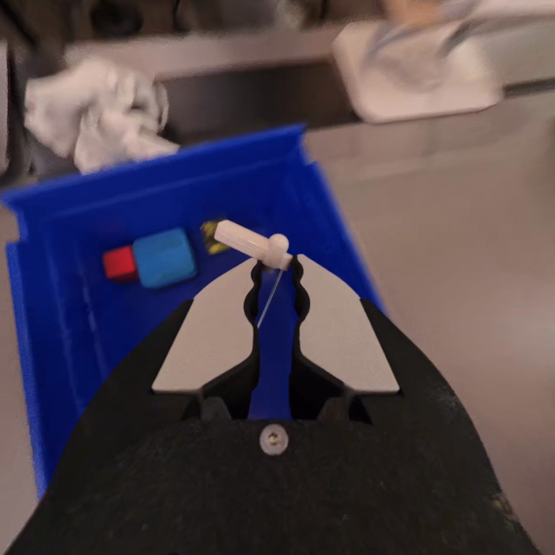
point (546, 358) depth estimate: 11 inches
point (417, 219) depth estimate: 12 inches
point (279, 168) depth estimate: 9 inches
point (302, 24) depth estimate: 50 inches
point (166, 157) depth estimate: 7 inches
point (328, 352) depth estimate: 3 inches
